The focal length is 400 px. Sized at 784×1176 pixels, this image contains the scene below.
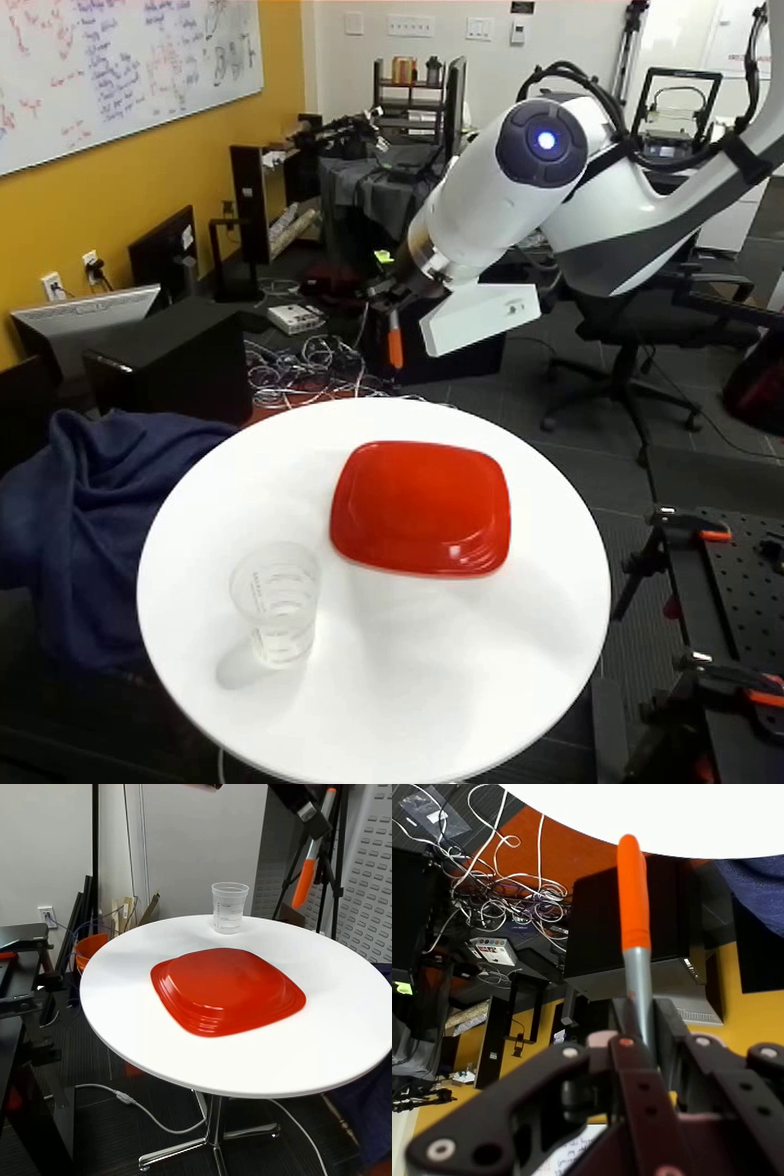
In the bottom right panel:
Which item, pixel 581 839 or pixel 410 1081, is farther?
pixel 410 1081

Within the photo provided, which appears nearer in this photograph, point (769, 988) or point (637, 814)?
point (637, 814)

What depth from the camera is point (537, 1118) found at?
0.338 ft

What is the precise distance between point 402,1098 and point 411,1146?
2.28 metres

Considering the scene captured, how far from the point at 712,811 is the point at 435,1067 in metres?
1.81

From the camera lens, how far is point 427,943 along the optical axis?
1.57m

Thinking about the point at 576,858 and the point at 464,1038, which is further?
the point at 464,1038

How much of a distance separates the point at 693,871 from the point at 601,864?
34.5 cm

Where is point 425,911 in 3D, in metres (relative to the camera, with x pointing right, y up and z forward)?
(-0.604, 0.253, 1.459)

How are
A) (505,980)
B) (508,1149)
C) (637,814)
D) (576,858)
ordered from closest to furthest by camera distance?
(508,1149), (637,814), (576,858), (505,980)

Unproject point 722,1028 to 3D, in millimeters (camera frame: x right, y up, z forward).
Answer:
(536, -195, 1631)

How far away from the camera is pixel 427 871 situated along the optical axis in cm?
152.9

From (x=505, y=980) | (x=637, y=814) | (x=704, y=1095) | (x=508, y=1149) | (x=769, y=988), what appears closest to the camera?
(x=508, y=1149)

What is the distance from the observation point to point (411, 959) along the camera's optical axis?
53.07 inches

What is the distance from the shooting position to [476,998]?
9.978 ft

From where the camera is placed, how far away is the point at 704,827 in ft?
1.34

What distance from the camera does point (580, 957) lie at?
141.1 cm

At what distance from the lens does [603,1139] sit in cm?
9.0

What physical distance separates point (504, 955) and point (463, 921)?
12.58 inches

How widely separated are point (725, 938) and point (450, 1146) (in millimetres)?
1804

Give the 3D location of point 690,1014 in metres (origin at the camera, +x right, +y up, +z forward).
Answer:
(0.407, -0.139, 1.628)

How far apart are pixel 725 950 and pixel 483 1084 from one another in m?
1.74

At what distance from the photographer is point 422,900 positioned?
147.4 cm
